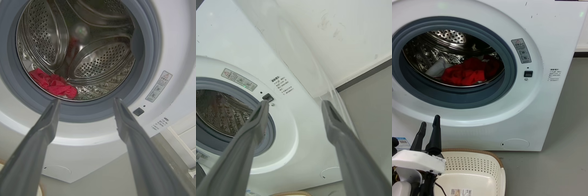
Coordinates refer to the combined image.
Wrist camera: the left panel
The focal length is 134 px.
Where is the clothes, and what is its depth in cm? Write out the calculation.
Position in the image: (52, 84)
Endpoints: (30, 71), (76, 96)
Apparent size = √((76 - 30)² + (96 - 71)²) = 52 px
True size ≈ 17.4 cm
Distance from the camera = focal length × true size / apparent size = 134 × 17.4 / 52 = 44.8 cm
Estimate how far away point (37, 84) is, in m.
0.418
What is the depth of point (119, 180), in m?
0.818
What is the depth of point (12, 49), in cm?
31.6
